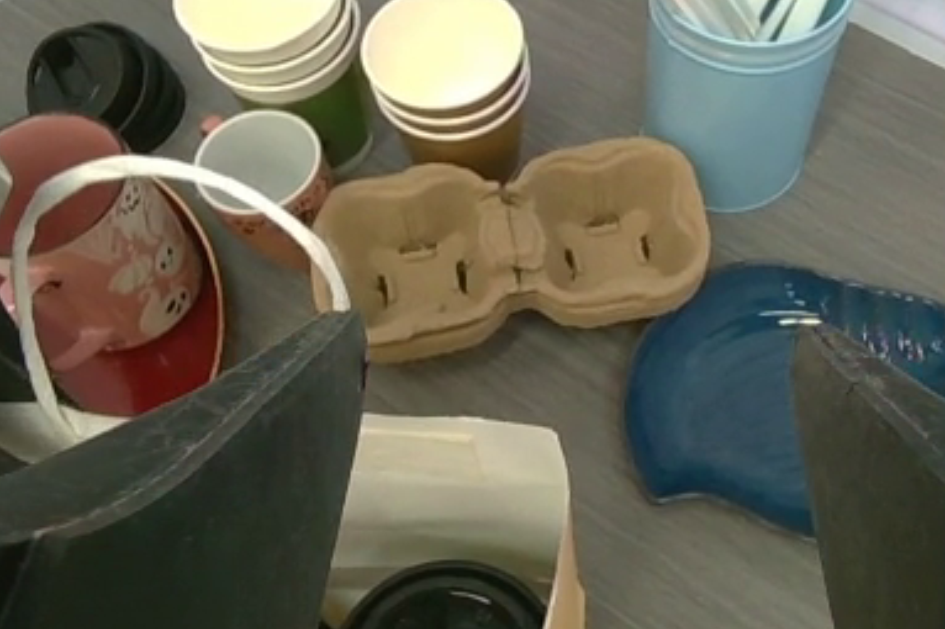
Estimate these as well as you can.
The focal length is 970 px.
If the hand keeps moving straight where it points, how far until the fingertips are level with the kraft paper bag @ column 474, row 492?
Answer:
It's 0.052 meters.
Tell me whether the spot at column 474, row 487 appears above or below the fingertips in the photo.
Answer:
In the photo, the spot at column 474, row 487 is below the fingertips.
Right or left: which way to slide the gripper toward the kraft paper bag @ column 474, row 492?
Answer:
Going by the photo, left.
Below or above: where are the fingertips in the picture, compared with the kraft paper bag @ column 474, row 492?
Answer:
In the picture, the fingertips are above the kraft paper bag @ column 474, row 492.
